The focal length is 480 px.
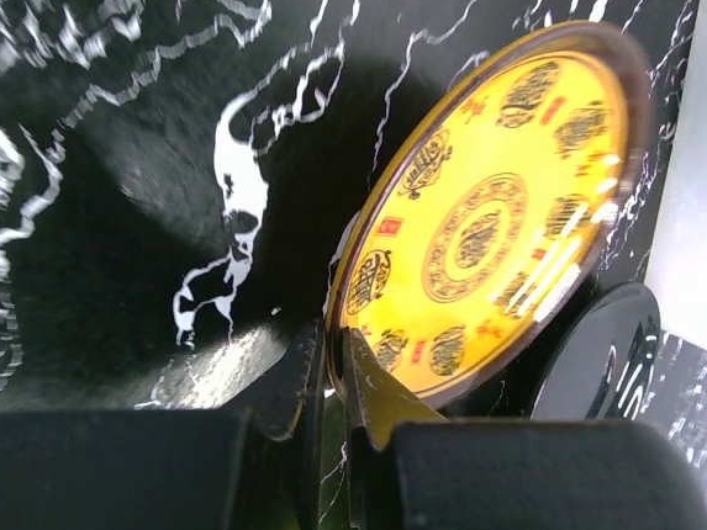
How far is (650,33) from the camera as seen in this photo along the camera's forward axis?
251mm

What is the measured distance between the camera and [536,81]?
154 millimetres

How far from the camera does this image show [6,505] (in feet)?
0.096

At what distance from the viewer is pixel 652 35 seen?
25.2cm

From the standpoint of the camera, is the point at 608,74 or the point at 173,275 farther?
the point at 608,74

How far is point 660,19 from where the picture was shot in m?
0.254

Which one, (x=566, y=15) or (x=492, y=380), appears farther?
(x=492, y=380)

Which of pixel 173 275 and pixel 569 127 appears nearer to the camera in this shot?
pixel 173 275

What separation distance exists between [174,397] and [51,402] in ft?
0.105

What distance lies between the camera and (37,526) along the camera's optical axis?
2.9cm

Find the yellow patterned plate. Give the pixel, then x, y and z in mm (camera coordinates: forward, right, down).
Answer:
[490,222], at (188, 53, -16)

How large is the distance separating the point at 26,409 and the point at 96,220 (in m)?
0.051

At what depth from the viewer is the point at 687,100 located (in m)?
0.280

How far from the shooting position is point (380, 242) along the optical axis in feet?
0.505

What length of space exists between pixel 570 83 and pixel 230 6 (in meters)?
0.111

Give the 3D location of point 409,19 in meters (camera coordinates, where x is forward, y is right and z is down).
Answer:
(0.158, 0.018, -0.080)

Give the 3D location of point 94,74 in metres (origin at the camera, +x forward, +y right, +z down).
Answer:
(0.109, -0.059, -0.044)

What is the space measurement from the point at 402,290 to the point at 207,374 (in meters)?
0.072
